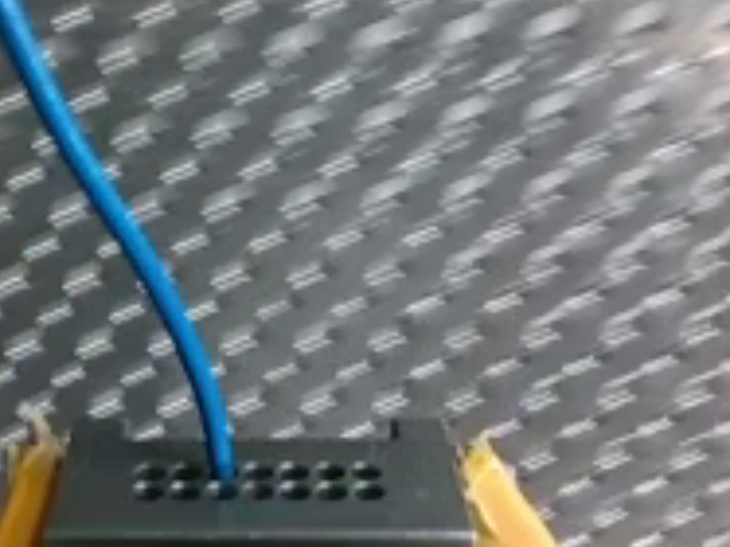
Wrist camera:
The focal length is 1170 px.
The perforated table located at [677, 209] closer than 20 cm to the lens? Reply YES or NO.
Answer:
NO
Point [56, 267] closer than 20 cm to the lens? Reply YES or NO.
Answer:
NO
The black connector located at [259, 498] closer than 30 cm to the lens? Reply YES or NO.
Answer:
YES
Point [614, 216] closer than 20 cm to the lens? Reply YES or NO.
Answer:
NO
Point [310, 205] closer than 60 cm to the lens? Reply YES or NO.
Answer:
YES
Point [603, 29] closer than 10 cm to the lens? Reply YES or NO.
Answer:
NO
